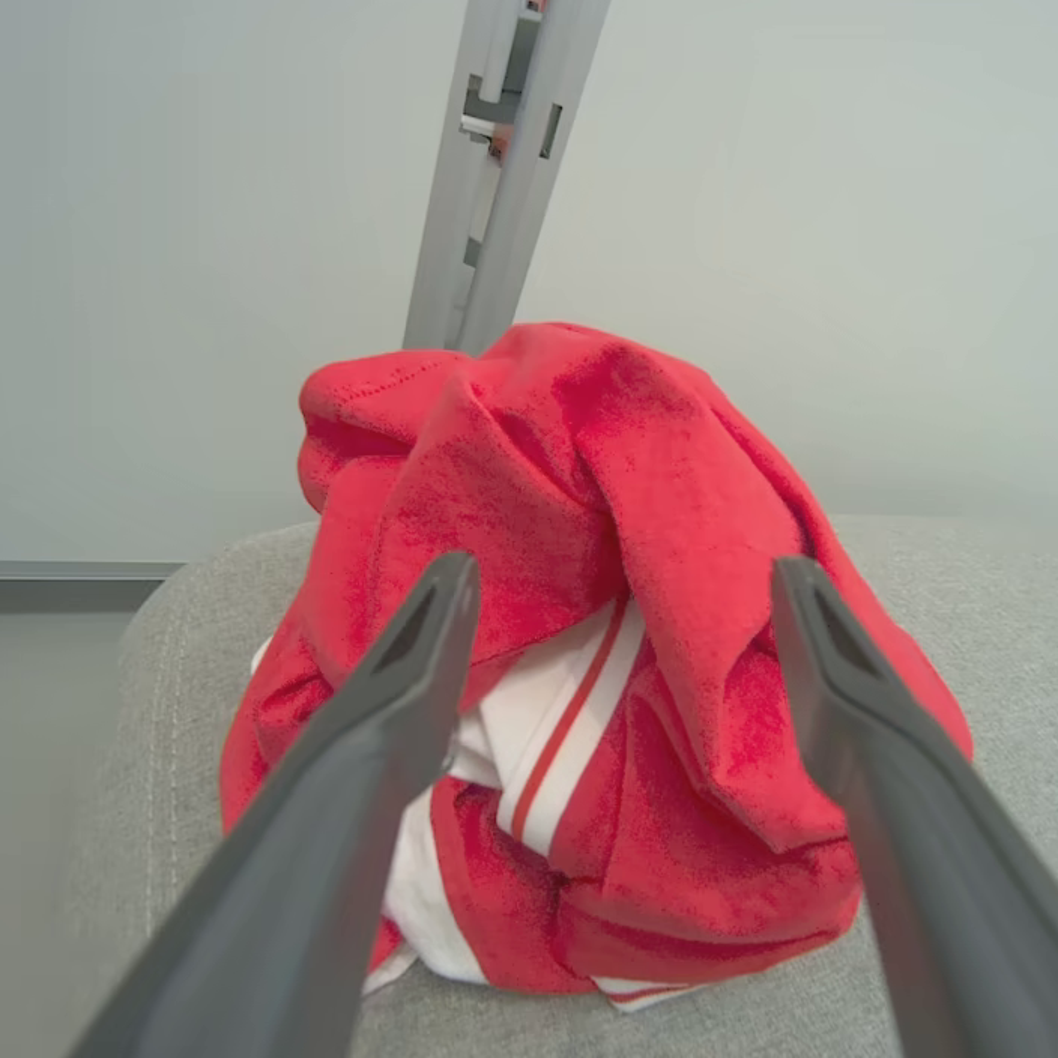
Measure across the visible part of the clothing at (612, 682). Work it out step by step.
True size ≈ 16.8 cm
Endpoints: (544, 993), (682, 363)
Apparent size = √((682 − 544)² + (993 − 363)²) = 645 px
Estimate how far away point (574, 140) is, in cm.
51.9
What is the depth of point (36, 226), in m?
0.442
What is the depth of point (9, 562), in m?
0.581
